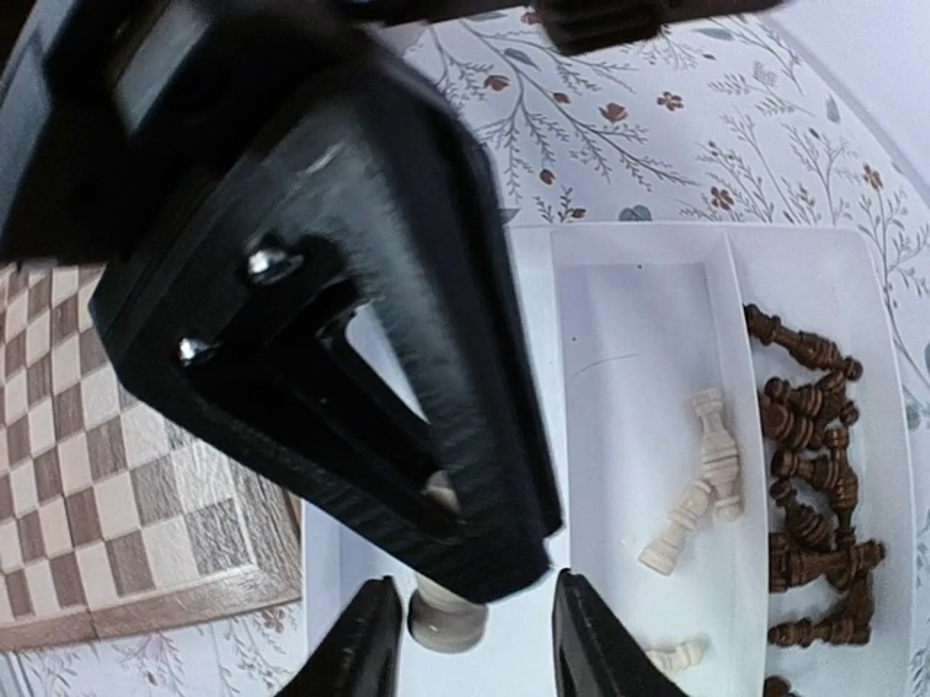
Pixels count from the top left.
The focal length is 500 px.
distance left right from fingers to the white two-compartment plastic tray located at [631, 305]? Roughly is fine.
Right: 0.08 meters
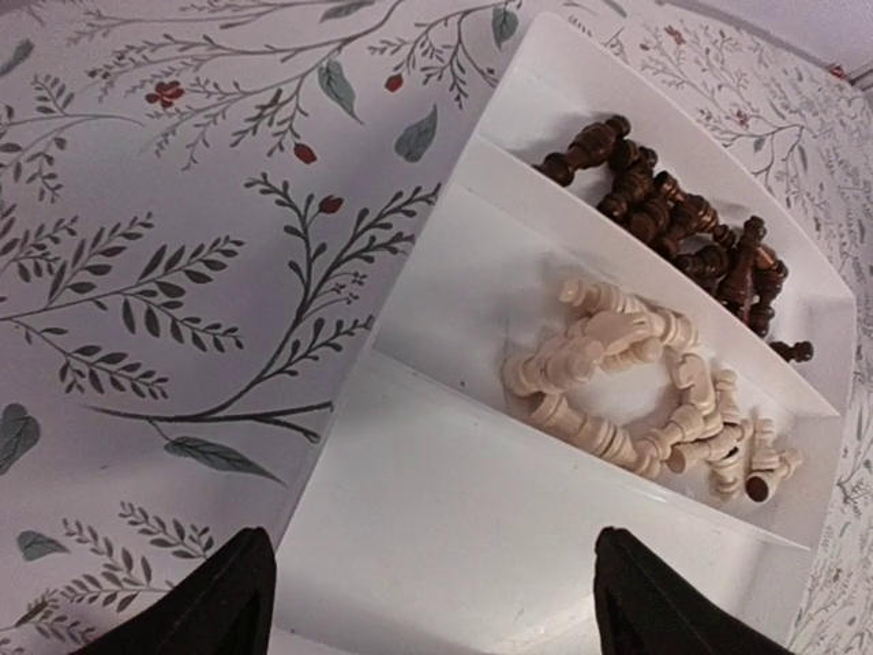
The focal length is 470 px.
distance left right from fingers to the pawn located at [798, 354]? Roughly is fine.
Right: 0.20 meters
